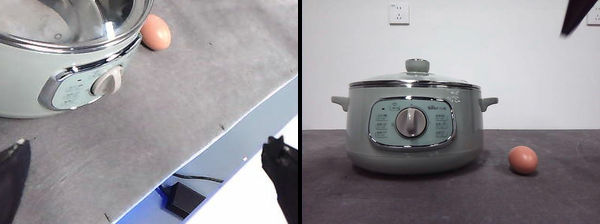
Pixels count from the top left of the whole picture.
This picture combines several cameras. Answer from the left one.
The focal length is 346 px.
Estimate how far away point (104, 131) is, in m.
0.41
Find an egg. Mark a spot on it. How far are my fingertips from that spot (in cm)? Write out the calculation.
Where the fingertips would meet: pixel (148, 150), depth ≈ 13.3 cm
Egg: pixel (157, 32), depth ≈ 51.6 cm
Ahead = object depth − fingertip depth = 51.6 − 13.3 = 38.3 cm
Right of the fingertips ≈ 1.4 cm
Down from the fingertips ≈ -9.8 cm
Total distance = √(ahead² + right² + down²) = √(38.3² + 1.4² + (-9.8)²) = 39.6 cm
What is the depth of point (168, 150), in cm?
44.0
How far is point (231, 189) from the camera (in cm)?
45.7
